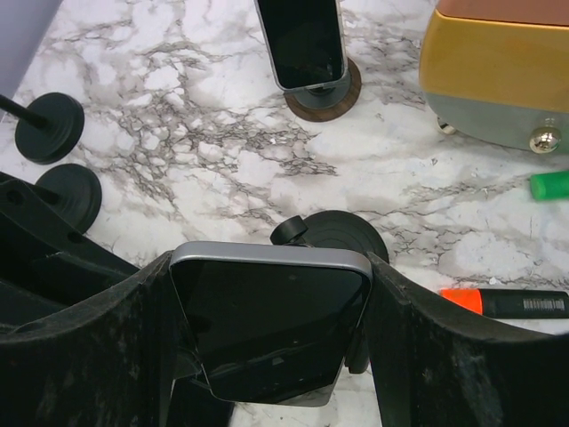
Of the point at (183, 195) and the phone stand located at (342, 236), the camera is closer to the phone stand located at (342, 236).
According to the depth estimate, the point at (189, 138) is 456 millimeters from the camera.
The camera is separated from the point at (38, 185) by 477 millimeters.
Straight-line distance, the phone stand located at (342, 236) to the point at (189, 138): 241 millimeters.
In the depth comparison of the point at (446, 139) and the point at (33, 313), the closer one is the point at (33, 313).
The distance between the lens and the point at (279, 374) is 177 millimeters.
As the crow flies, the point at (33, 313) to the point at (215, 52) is 434 millimeters.
